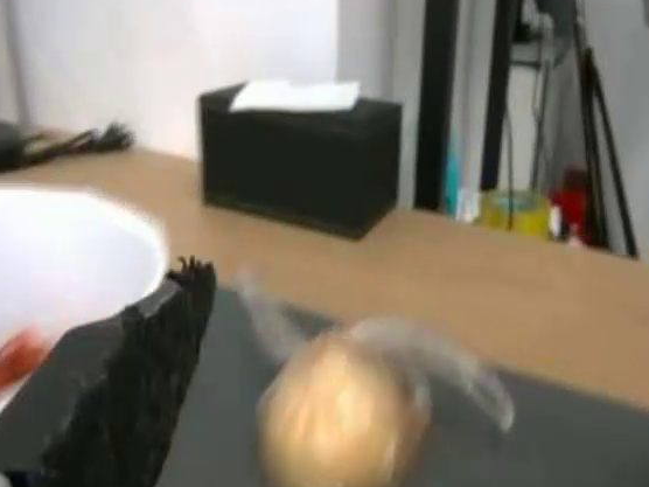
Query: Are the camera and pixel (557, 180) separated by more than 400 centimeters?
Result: nope
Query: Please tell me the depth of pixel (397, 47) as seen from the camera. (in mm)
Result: 850 millimeters
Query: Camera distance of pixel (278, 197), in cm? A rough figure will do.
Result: 61 centimeters
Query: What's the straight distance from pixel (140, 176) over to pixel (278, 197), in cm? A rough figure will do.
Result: 22 centimeters
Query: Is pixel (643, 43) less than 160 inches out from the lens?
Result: yep
